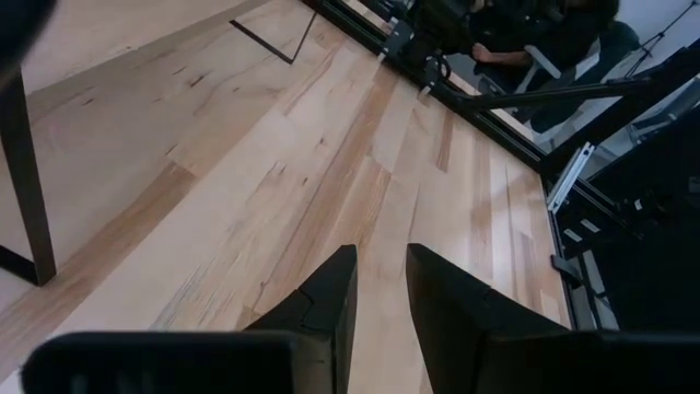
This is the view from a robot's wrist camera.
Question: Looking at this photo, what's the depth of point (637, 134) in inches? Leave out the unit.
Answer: 126.8

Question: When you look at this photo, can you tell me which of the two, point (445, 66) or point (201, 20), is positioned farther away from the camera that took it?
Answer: point (445, 66)

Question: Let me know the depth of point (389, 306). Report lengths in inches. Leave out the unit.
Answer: 13.7

